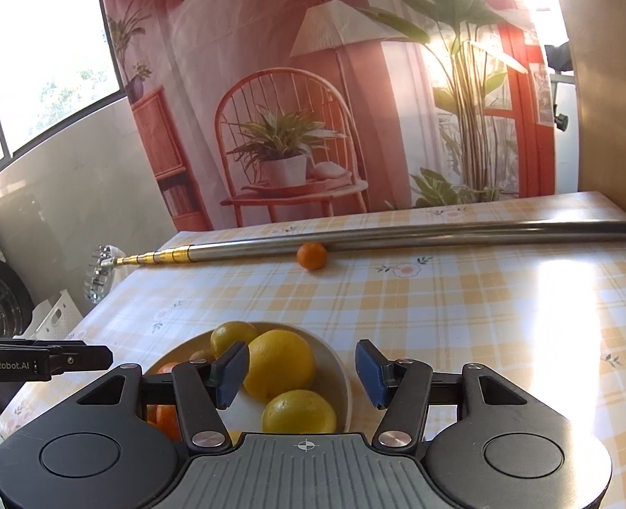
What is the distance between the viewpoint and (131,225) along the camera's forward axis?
1.26m

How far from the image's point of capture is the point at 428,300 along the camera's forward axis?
0.987 ft

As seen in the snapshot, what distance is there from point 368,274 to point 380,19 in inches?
23.63

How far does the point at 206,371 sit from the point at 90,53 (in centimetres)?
181.5

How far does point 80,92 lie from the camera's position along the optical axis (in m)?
1.13

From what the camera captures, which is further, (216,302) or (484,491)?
(216,302)

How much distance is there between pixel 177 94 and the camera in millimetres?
833

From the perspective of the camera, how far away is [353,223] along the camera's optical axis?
1.676ft

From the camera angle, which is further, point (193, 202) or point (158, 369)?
point (193, 202)

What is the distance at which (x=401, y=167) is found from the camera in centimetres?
75.6

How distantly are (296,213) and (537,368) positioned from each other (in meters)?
0.80

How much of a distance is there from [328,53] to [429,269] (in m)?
0.59

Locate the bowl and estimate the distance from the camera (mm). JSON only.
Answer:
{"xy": [343, 379], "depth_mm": 208}

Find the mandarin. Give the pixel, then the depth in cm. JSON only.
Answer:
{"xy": [312, 256], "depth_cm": 39.5}

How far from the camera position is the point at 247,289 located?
1.324 ft

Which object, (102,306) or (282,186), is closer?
(102,306)

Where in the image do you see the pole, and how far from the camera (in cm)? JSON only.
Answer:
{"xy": [444, 230], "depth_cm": 36.6}

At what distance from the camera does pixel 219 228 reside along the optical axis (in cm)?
104.7

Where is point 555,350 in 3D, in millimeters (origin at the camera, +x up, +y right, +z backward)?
(-75, 199, -196)

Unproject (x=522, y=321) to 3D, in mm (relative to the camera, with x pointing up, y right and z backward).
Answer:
(-57, 189, -237)
